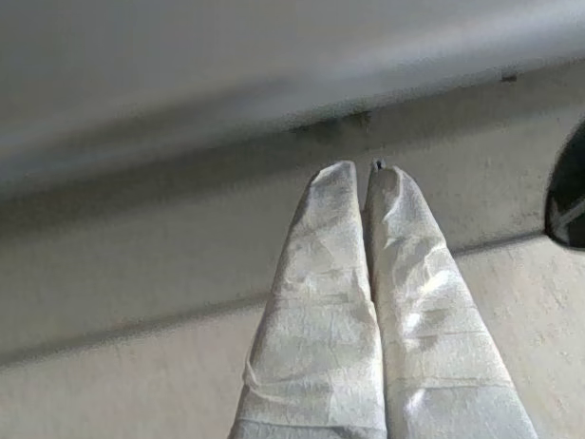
The estimated depth of pixel (559, 394) from the camera is 340mm.
The distance from the camera to pixel (556, 261) is 357mm.
The depth of pixel (166, 351) is 361mm.
Pixel (559, 394) and pixel (166, 351) are 226mm apart.
The camera is separated from pixel (475, 142) by 375mm.
The range from the camera to pixel (548, 351) is 346mm.
The camera sees pixel (35, 426) at a depth of 357mm.
